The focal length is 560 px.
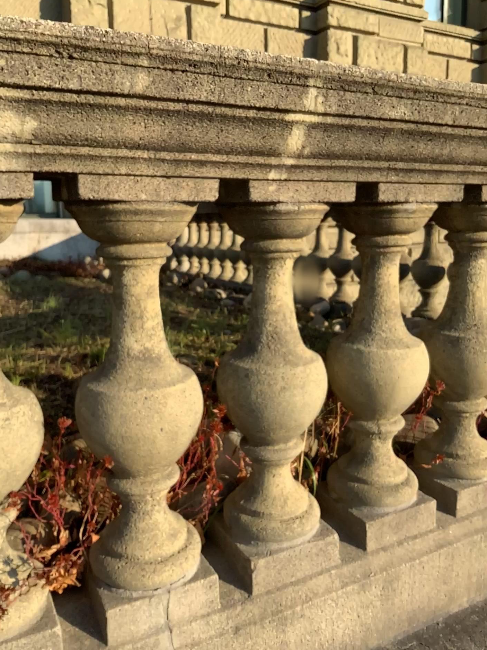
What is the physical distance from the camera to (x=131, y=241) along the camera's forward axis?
2.65 feet

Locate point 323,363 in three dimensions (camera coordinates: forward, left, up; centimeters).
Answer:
(117, -17, -8)

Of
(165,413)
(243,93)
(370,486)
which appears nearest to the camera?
(243,93)

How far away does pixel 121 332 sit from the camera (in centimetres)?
86

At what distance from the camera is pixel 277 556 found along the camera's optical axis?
1011 mm

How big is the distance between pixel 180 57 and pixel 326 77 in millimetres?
216

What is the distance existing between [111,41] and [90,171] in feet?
0.54

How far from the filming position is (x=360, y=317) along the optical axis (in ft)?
3.68

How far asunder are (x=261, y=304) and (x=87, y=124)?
423 millimetres

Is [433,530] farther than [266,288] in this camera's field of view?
Yes

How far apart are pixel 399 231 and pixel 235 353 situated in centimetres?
39

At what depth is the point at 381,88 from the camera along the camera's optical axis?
2.67ft

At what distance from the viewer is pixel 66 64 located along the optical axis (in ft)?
2.04

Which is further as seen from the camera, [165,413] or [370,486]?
[370,486]

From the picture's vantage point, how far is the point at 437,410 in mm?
1295

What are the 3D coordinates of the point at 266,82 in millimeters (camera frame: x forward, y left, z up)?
(729, -31, 318)

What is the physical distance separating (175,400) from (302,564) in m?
0.43

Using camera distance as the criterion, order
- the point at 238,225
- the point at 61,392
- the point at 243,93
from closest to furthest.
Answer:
the point at 243,93, the point at 238,225, the point at 61,392

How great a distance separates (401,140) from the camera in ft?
2.97

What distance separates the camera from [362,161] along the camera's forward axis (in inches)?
35.7

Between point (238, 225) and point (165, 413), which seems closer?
point (165, 413)

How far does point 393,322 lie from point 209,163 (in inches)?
20.8

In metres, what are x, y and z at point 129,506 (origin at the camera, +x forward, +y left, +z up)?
(0.93, 0.19, -0.30)
